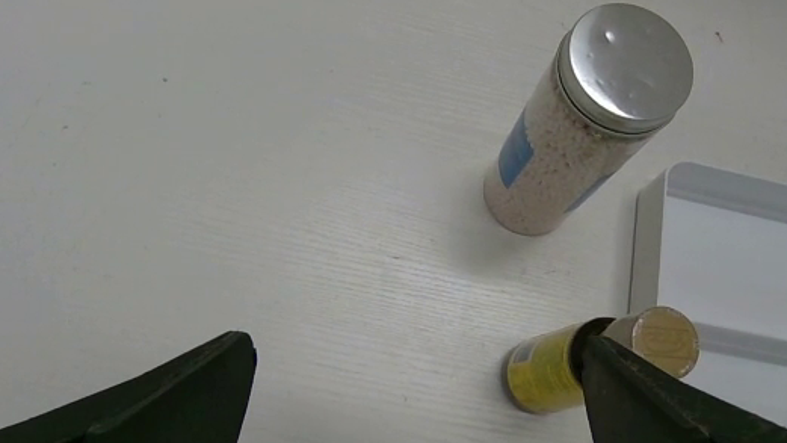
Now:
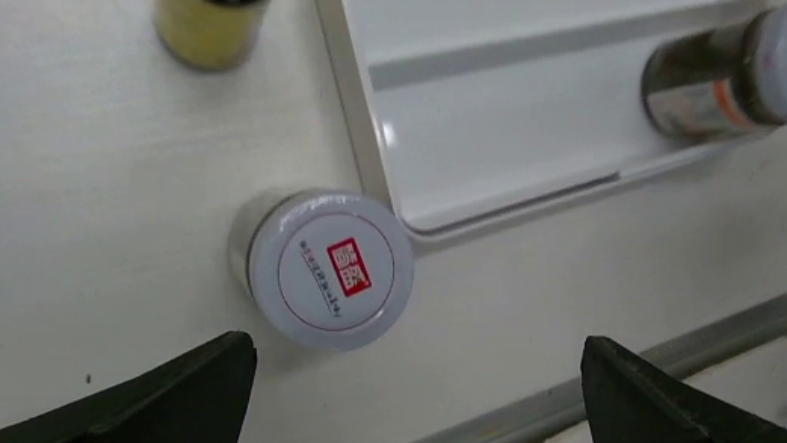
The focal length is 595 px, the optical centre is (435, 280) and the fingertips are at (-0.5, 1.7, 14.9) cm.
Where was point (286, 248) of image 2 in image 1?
out of view
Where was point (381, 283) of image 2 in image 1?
out of view
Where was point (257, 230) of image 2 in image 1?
out of view
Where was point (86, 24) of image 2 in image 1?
[459, 351]
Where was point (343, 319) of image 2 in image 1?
out of view
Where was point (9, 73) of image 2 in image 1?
[398, 364]
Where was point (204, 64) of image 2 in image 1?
[528, 407]
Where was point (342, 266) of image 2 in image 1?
out of view
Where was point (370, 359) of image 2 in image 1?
out of view
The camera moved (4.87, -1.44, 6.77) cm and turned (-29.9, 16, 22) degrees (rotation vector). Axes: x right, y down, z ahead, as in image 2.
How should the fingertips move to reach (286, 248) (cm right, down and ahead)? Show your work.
Same point in image 1: out of view, so can't triangulate
Depth by eye ≈ 20.7 cm
Right of the camera = (x - centre x) · depth / focal length = (286 - 435) · 20.7 / 595 = -5.2 cm
Down from the camera = (y - centre y) · depth / focal length = (248 - 280) · 20.7 / 595 = -1.1 cm
From the fingertips = (right, down, depth) - fingertips = (-5.2, -1.1, 20.7) - (-0.5, 1.7, 14.9) = (-4.7, -2.8, 5.8) cm
Would the fingertips close on that exact spot? no
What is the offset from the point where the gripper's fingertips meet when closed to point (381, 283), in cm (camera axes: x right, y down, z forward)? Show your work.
Same point in image 1: out of view, so can't triangulate
Depth by eye ≈ 22.4 cm
Right of the camera = (x - centre x) · depth / focal length = (381 - 435) · 22.4 / 595 = -2.0 cm
Down from the camera = (y - centre y) · depth / focal length = (283 - 280) · 22.4 / 595 = 0.1 cm
From the fingertips = (right, down, depth) - fingertips = (-2.0, 0.1, 22.4) - (-0.5, 1.7, 14.9) = (-1.5, -1.6, 7.5) cm
Would the fingertips close on that exact spot? no
